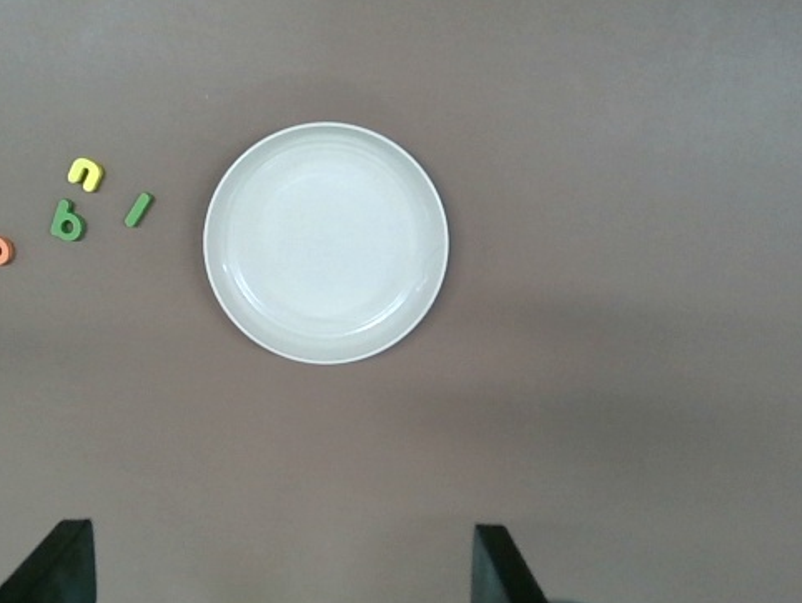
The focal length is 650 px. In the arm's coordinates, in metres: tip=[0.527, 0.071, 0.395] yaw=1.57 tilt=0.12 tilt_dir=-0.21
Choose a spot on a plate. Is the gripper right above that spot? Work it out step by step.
Plate: pixel (325, 239)
Where the gripper would land: (326, 264)
Offset right in the image ~ -0.001 m
Offset up in the image ~ 0.022 m
Image right, in the arm's axes = (cos(yaw), sin(yaw)) = (cos(1.57), sin(1.57)) = (0.001, 1.000)
Image up, in the arm's axes = (-sin(yaw), cos(yaw)) = (-1.000, 0.001)
Move = offset right * image right + offset up * image up = -0.001 * (0.001, 1.000) + 0.022 * (-1.000, 0.001) = (-0.022, -0.001) m
Target = tip + move = (0.527, 0.071) + (-0.022, -0.001) = (0.505, 0.070) m
Length of the move = sqrt((-0.022)**2 + (-0.001)**2) = 0.022 m
Lined up (within 0.02 m)? 0.022 >= 0.02, so no
